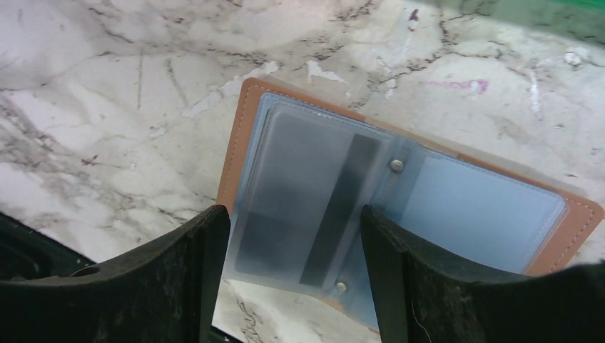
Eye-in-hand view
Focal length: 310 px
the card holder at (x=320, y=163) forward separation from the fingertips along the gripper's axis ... 17 mm
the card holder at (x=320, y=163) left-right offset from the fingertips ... Right 13 mm
